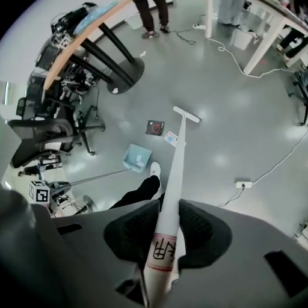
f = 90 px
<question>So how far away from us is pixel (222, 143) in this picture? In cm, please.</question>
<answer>I'd estimate 68.1 centimeters.</answer>
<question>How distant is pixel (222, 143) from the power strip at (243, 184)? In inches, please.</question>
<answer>That's roughly 18.3 inches.</answer>
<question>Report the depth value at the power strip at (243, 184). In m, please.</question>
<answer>Close to 0.594 meters.</answer>
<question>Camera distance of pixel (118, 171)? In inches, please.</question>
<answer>I'd say 43.5 inches.</answer>
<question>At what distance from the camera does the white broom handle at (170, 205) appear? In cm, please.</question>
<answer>Somewhere near 10.3 centimeters.</answer>
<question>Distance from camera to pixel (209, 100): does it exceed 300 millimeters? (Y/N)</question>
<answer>Y.</answer>
